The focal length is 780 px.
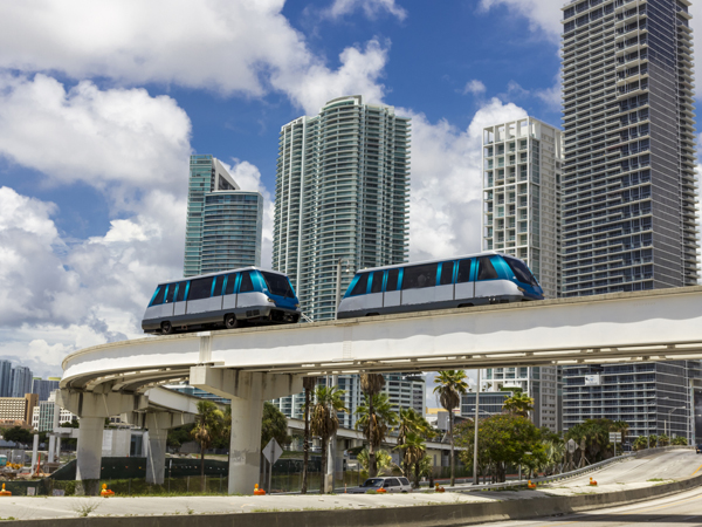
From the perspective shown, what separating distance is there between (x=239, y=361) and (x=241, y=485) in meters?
5.83

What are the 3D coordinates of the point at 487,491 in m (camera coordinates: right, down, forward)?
(5.92, 9.89, 33.87)

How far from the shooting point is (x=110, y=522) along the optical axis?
54.2 feet

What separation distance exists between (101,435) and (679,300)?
46442 millimetres

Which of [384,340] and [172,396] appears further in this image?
[172,396]

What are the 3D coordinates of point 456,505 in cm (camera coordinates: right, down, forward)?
(350, 800, 2581)

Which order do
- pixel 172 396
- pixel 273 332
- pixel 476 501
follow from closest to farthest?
pixel 476 501, pixel 273 332, pixel 172 396

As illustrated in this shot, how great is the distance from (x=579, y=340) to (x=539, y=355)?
2.77 metres

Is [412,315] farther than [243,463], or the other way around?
[243,463]

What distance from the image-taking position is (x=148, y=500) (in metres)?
23.8

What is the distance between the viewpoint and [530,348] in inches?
1024

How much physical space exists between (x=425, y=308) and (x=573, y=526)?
10.1m

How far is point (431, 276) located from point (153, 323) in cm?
1647

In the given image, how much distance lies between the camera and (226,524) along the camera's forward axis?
18.9 m

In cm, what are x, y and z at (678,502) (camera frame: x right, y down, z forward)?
(1700, 1244, 4046)

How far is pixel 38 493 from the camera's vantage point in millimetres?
39593

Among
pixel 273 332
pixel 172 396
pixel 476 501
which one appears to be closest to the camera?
pixel 476 501

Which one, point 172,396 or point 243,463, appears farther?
point 172,396

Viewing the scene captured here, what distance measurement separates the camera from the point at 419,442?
60.1 m

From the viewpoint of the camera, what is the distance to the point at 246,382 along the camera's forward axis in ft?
120

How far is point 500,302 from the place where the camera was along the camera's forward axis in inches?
1166

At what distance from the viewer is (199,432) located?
253 feet

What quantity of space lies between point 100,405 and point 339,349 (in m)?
32.8
